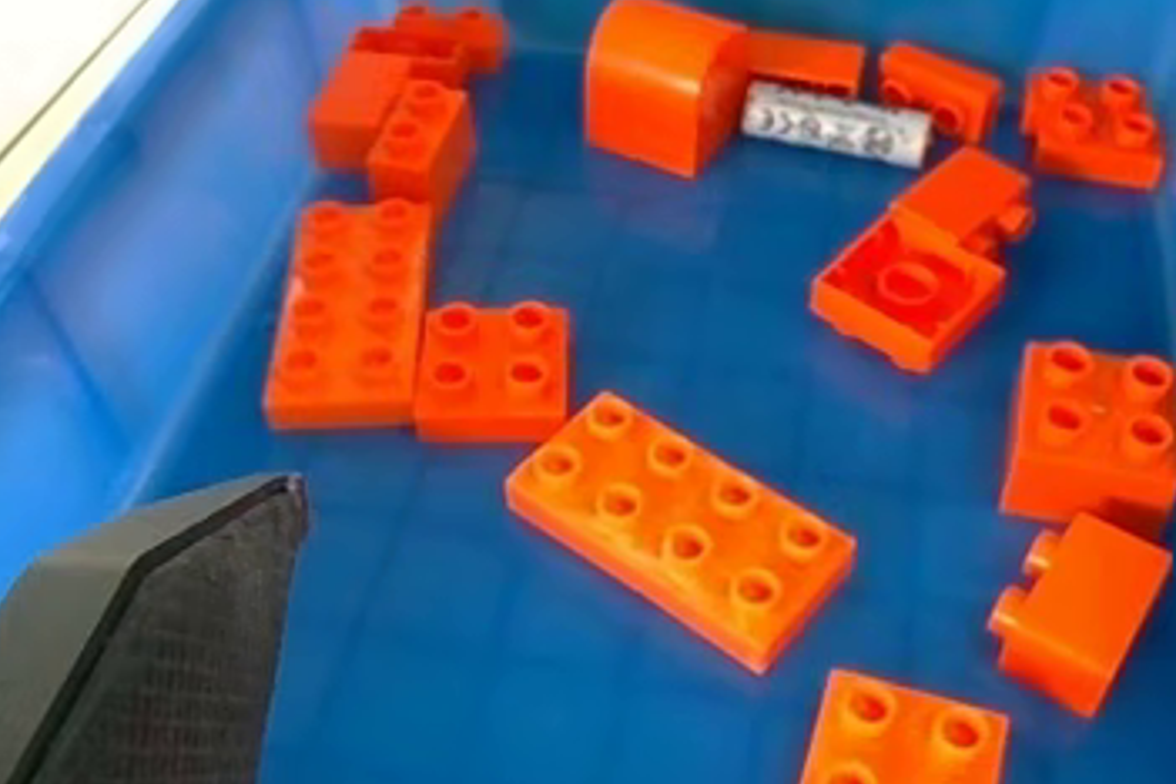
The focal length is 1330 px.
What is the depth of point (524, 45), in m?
0.35
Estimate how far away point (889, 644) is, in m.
0.23
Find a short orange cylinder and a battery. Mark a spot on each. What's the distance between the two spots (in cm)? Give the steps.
Short orange cylinder: pixel (665, 72), depth: about 30.2 cm
Battery: pixel (832, 125), depth: about 31.4 cm
Gap in the image plane: about 4.1 cm
Depth gap = 31.4 - 30.2 = 1.2 cm
Distance = sqrt(gap in the image plane^2 + depth gap^2) = sqrt(4.1^2 + 1.2^2) = 4.3 cm
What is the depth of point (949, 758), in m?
0.20
